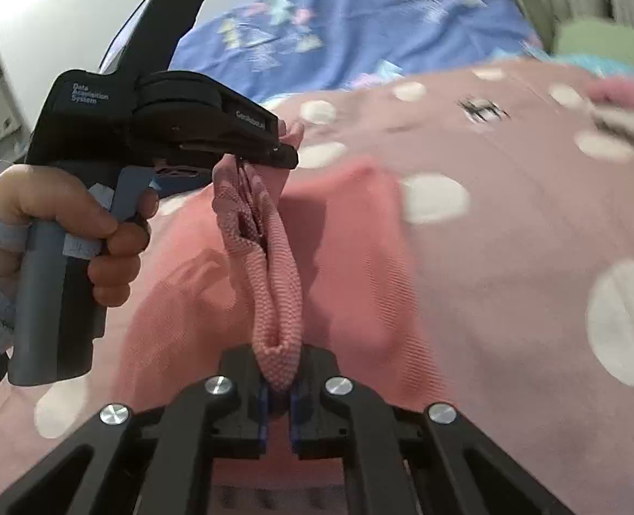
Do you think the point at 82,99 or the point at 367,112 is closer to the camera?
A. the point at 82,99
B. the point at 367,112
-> A
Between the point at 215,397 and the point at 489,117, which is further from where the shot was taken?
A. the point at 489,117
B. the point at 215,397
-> A
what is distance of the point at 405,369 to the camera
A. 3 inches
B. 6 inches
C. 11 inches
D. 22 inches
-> B
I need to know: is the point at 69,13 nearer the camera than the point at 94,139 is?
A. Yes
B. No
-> B
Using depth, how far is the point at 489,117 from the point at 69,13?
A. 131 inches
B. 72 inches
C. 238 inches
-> B
